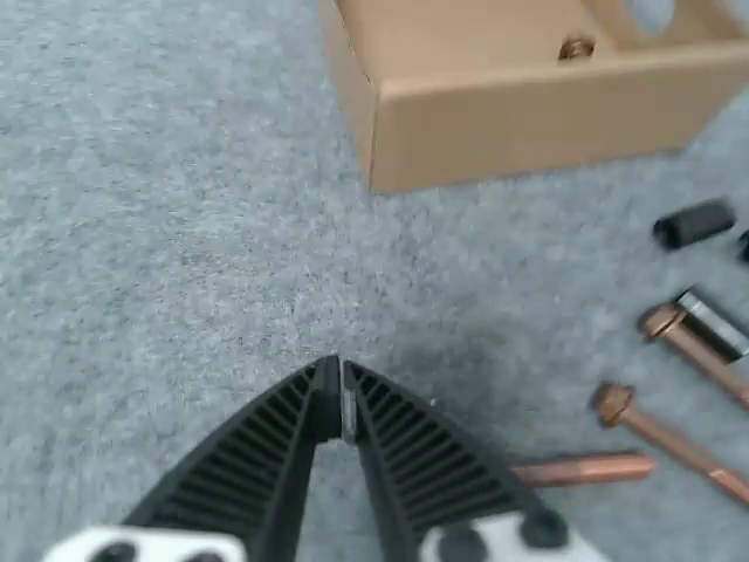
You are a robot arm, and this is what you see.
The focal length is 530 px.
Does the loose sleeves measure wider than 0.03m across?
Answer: No
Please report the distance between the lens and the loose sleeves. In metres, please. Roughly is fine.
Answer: Around 0.25m
